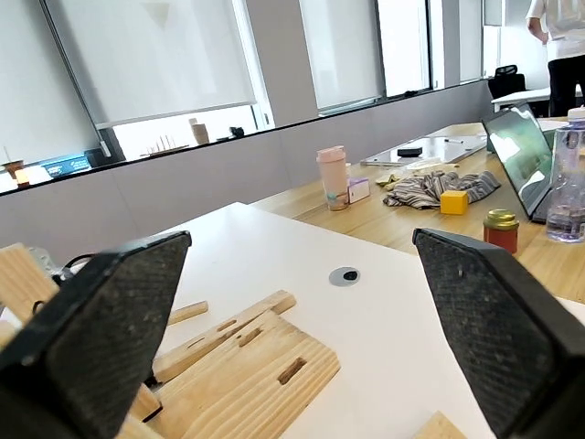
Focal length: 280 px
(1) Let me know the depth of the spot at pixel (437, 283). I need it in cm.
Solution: The camera is 8.7cm from the spot at pixel (437, 283).
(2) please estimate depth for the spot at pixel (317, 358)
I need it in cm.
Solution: 31.7cm.
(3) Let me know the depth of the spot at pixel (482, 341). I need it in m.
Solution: 0.066m, roughly.
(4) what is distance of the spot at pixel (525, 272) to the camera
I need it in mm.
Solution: That's 61mm.
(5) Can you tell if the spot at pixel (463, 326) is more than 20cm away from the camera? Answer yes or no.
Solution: no
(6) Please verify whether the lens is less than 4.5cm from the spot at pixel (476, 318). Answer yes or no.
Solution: no
